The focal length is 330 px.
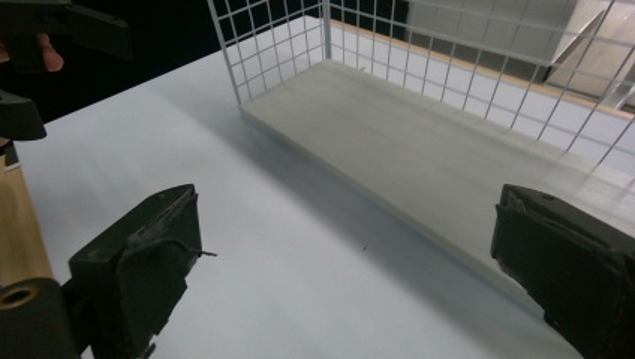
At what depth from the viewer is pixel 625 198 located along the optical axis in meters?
0.25

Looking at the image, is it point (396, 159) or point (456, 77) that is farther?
point (456, 77)

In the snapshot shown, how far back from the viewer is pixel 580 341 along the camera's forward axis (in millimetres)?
65

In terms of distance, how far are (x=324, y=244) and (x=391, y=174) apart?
8.8 centimetres

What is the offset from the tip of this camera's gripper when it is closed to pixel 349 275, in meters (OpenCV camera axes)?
(0.016, 0.066, 0.132)

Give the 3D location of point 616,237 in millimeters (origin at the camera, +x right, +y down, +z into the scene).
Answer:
(60, 12, 65)

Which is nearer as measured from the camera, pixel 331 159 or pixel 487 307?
pixel 487 307

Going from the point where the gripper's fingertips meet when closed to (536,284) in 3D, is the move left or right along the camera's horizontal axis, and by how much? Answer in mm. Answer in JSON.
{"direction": "right", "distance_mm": 42}

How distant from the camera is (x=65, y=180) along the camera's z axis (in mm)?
348

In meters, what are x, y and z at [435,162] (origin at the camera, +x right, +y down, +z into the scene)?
(0.107, -0.015, 0.296)

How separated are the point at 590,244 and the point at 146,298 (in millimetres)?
89

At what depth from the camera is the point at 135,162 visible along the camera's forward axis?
36.0cm

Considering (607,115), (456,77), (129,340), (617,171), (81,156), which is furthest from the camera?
(456,77)

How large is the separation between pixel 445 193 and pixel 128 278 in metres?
0.25

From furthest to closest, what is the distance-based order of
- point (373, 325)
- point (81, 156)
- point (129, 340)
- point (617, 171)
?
1. point (81, 156)
2. point (617, 171)
3. point (373, 325)
4. point (129, 340)

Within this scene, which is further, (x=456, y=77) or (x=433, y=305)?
(x=456, y=77)

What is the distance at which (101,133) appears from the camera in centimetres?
40.7

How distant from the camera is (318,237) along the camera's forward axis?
0.890 ft

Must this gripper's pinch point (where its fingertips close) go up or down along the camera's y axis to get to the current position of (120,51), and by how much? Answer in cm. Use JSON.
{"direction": "up", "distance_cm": 9.6}

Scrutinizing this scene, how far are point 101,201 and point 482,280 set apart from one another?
1.148 ft

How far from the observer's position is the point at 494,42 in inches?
61.39

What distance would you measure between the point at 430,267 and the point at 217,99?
1.120ft

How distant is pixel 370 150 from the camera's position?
31.5 cm

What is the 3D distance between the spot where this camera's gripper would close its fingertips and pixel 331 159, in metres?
0.20

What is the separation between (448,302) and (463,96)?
0.834 feet

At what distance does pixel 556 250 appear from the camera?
0.07 meters

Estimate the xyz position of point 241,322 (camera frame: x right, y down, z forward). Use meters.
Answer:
(-0.053, 0.101, 0.228)
